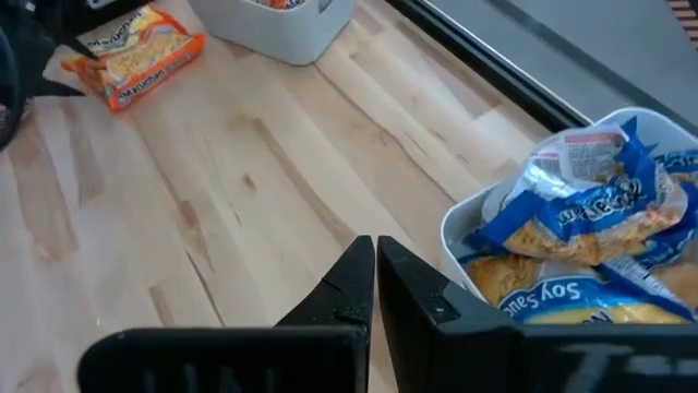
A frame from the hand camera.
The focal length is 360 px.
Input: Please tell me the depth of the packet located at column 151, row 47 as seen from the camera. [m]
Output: 0.427 m
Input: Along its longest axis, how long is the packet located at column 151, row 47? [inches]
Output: 5.2 in
